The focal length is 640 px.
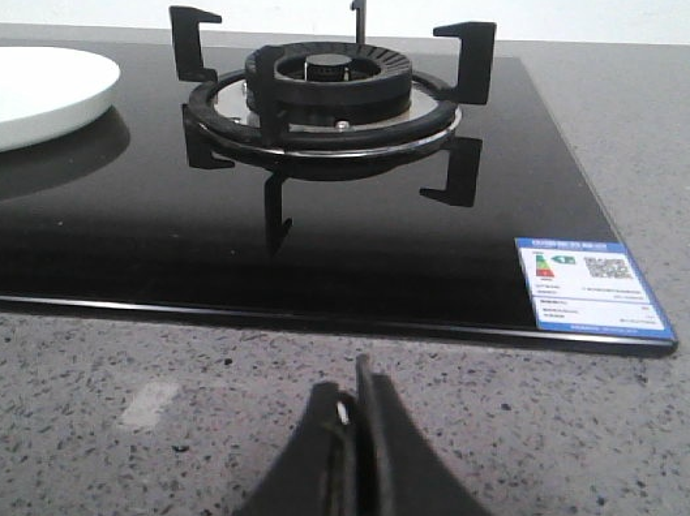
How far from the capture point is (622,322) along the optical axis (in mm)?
231

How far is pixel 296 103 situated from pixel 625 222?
19.2 cm

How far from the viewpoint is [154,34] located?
667mm

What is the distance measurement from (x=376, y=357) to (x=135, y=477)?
0.085 meters

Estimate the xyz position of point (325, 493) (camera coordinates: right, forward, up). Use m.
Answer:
(-0.002, 0.078, -0.028)

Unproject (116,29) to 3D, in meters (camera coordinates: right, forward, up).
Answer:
(-0.242, 0.682, 0.242)

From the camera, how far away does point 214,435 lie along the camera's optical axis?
0.622 ft

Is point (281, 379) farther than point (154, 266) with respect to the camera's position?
No

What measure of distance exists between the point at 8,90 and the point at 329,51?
0.723 feet

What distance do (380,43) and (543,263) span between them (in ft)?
1.439

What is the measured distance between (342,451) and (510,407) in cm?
12.7

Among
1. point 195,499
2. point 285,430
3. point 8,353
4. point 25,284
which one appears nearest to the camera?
point 195,499

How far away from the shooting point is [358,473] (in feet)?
0.309

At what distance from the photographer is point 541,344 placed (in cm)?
22.5

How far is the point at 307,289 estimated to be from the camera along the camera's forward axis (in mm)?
247

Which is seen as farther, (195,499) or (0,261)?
(0,261)

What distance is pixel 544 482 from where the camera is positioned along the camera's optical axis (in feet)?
0.583

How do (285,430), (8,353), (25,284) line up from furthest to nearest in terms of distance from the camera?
(25,284) → (8,353) → (285,430)

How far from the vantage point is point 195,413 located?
0.648 feet

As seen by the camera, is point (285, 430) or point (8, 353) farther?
point (8, 353)

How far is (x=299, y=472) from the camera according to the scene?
0.082m

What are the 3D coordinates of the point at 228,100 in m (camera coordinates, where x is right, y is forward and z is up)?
(-0.077, 0.424, 0.104)

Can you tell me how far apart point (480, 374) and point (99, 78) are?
13.59 inches
